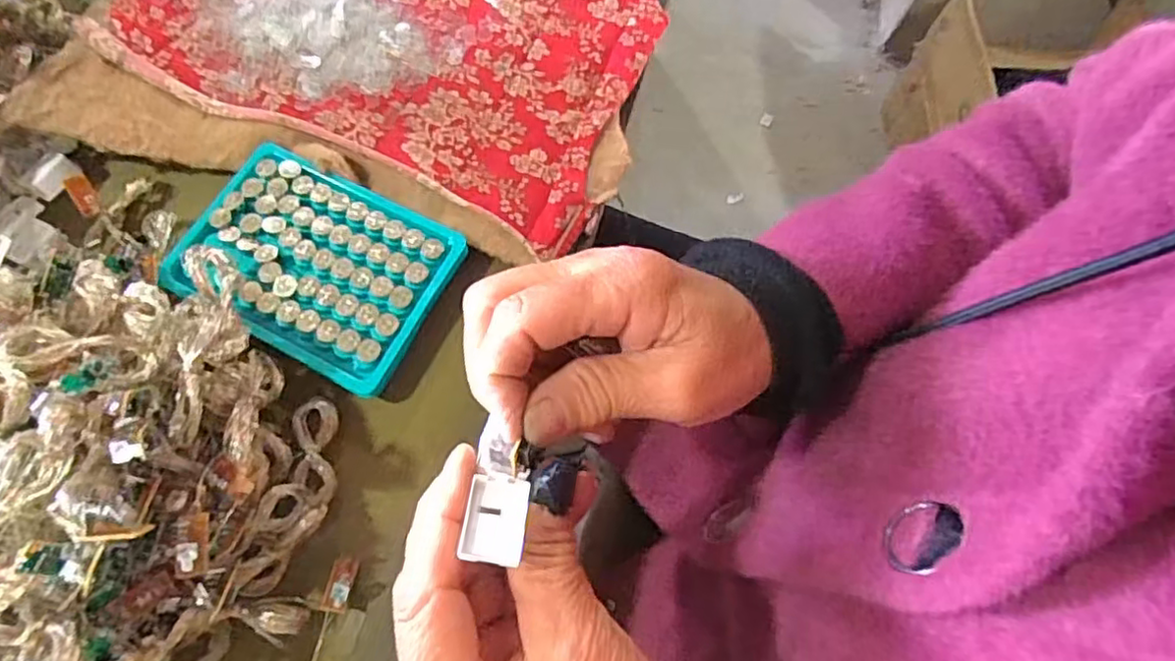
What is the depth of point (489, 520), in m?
0.21
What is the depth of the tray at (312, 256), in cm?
33.9
